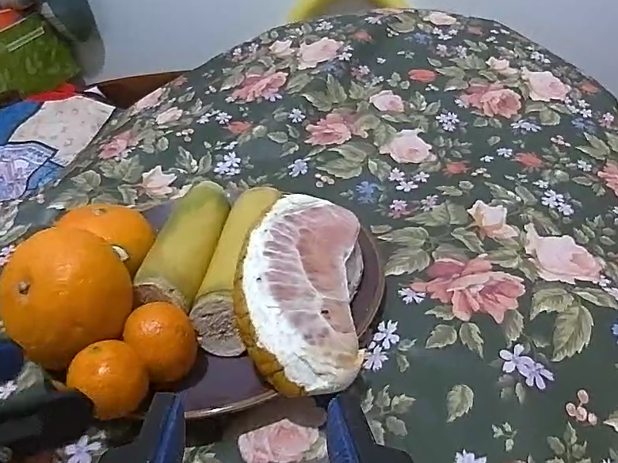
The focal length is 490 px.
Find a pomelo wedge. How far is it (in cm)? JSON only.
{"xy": [298, 268], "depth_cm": 20.9}
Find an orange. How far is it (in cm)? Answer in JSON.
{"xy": [65, 293], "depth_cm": 19.5}
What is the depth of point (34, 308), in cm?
19.6
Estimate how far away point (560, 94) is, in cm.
40.4
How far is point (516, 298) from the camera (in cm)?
22.7
